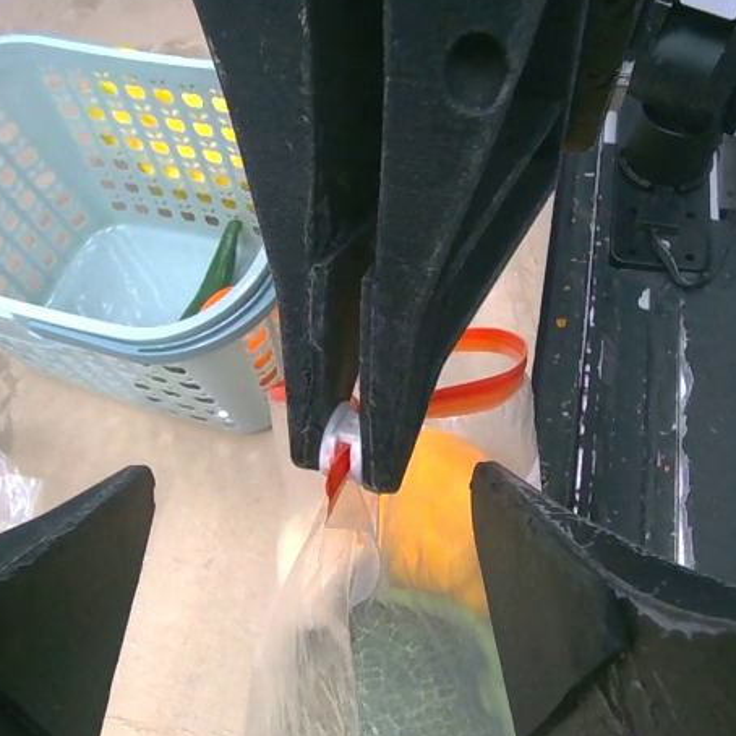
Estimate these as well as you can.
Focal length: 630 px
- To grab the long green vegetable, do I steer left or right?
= left
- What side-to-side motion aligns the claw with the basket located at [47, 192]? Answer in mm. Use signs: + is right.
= -224
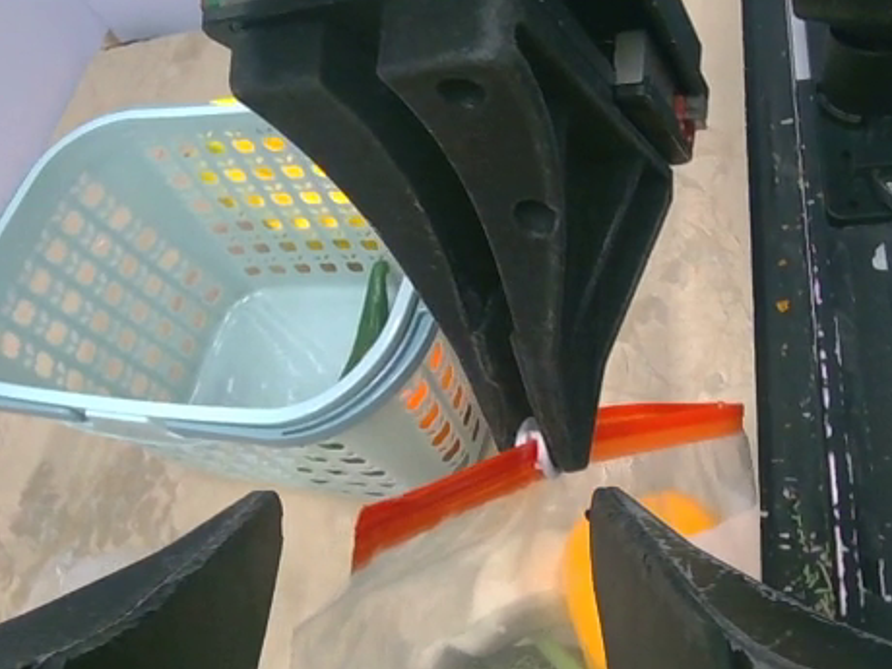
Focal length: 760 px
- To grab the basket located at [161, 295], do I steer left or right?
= left
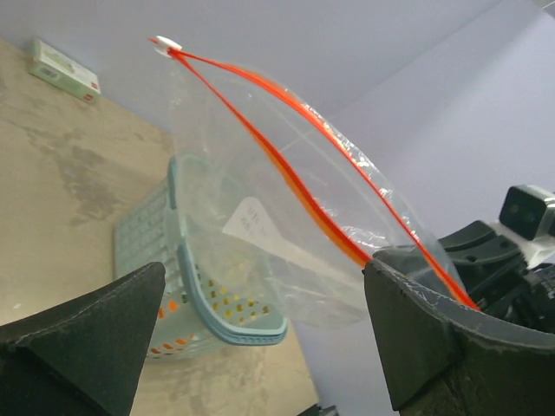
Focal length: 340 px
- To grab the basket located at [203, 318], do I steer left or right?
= left
